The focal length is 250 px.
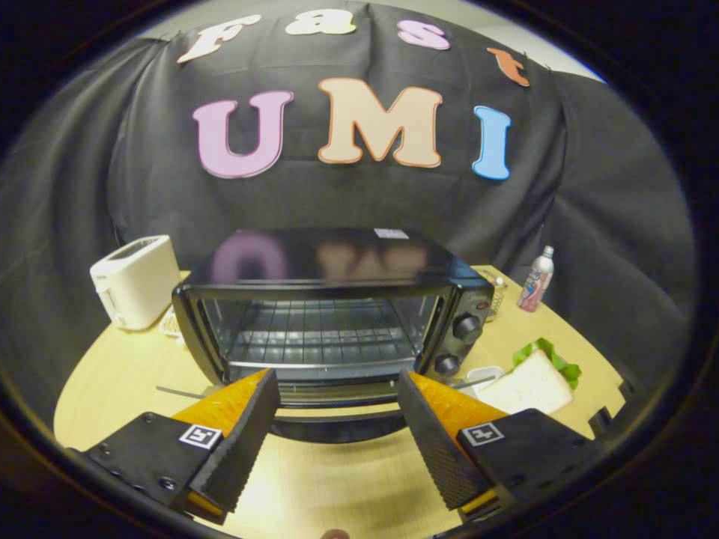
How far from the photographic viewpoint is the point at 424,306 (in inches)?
11.54

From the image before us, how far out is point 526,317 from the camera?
497mm

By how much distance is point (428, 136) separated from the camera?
60.7 cm

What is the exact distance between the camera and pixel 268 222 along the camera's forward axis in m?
0.666

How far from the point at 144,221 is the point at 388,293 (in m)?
0.840

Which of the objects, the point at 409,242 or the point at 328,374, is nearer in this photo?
the point at 328,374

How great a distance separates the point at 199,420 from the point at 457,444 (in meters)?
0.104

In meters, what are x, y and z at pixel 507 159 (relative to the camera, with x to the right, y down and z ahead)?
(0.533, -0.455, 0.673)

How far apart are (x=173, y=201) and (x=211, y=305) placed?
610mm

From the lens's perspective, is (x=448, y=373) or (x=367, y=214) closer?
(x=448, y=373)

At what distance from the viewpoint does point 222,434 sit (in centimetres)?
5.9

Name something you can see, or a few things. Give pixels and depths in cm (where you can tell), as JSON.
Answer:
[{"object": "toaster oven", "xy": [338, 314], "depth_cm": 41.7}, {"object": "sandwich", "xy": [533, 382]}]

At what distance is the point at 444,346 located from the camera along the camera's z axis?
27.1 cm

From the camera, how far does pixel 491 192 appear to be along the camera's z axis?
73.1 centimetres

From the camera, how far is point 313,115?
53.3 centimetres

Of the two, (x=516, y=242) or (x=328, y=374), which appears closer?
(x=328, y=374)

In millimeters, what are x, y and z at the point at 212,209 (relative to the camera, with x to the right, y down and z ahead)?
(-428, -210, 611)

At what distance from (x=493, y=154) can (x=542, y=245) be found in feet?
1.775
